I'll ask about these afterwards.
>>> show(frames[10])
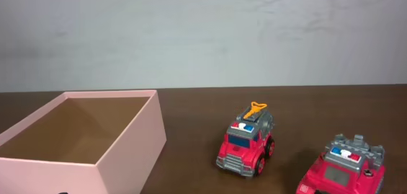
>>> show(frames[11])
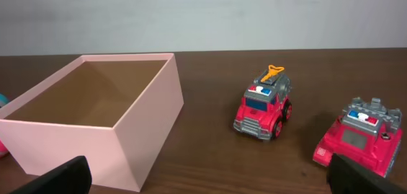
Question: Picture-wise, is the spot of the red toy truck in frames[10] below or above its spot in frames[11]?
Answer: Below

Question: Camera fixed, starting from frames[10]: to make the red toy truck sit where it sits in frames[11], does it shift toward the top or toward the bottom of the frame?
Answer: Toward the top

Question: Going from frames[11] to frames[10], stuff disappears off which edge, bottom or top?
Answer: Bottom

